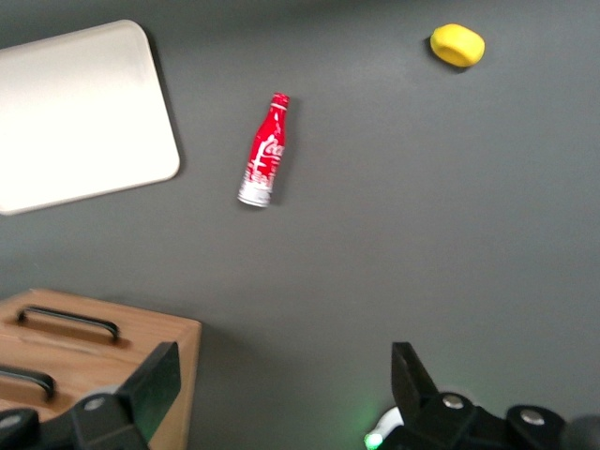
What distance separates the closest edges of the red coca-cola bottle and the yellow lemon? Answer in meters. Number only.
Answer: 0.241
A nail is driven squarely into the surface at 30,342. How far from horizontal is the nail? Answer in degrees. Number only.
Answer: 3
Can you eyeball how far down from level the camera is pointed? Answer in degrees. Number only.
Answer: 80
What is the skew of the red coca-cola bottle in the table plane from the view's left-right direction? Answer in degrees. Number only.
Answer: 75
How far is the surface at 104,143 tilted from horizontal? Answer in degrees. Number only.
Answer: 1
